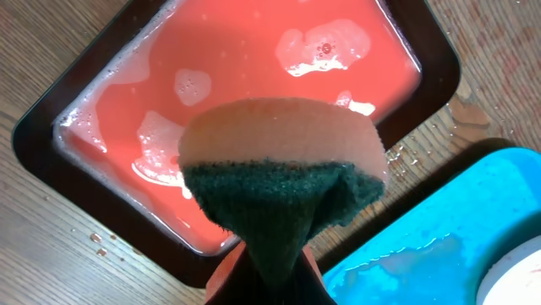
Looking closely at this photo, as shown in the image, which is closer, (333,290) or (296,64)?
(296,64)

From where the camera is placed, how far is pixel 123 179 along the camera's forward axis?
0.748ft

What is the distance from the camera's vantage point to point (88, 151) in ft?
0.709

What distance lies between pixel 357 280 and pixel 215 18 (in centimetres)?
28.4

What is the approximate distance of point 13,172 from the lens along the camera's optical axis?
8.88 inches

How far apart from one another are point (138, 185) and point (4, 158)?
0.351 feet

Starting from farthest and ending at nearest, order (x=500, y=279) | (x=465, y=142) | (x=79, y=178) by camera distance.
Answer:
(x=500, y=279) > (x=465, y=142) > (x=79, y=178)

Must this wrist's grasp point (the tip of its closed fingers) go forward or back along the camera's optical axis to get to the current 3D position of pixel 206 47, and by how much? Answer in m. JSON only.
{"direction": "forward", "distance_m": 0.106}

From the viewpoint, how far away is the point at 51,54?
0.200 m

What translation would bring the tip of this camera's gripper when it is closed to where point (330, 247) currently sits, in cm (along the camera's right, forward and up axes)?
(6.1, 18.5, -6.2)

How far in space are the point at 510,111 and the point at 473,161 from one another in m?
0.053

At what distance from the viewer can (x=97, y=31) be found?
0.198 metres

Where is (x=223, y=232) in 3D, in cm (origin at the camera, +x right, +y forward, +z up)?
(-4.5, 25.6, -7.4)

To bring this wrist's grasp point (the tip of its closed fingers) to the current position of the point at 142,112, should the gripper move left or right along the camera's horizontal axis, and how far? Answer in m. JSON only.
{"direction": "left", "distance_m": 0.099}

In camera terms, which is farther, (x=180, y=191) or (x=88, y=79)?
(x=180, y=191)

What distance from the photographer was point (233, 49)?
0.203 metres

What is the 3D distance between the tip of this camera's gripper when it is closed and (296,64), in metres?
0.155

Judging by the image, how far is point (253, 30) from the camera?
7.87 inches

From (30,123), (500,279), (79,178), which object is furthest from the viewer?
(500,279)

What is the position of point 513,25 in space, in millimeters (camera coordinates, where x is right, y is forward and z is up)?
(198, 223, 104)

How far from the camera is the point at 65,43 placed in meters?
0.198

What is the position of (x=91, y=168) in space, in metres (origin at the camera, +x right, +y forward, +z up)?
(-0.146, 0.220, -0.012)

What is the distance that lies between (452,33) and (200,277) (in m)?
0.294

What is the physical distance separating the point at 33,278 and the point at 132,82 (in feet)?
0.720

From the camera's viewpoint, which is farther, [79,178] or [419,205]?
[419,205]

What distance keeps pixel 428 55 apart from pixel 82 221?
0.320 meters

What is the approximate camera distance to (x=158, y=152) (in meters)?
0.224
